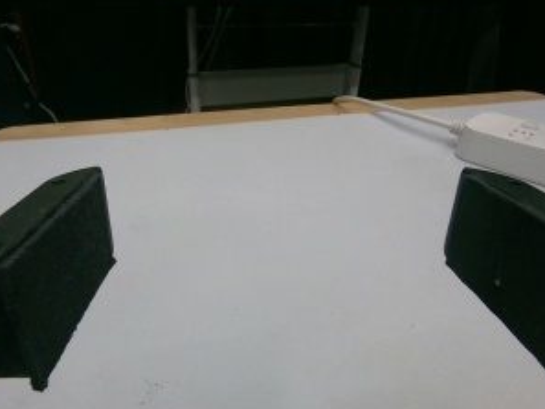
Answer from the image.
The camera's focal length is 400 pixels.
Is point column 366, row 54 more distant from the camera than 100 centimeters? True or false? true
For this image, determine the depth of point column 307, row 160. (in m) 0.379 meters from the camera.
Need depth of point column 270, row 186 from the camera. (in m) Approximately 0.332 meters.
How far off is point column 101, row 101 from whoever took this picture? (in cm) Somewhere near 184.8 centimeters.
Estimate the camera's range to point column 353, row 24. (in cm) 190.1 centimeters or so.
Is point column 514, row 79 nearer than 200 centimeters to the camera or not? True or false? true
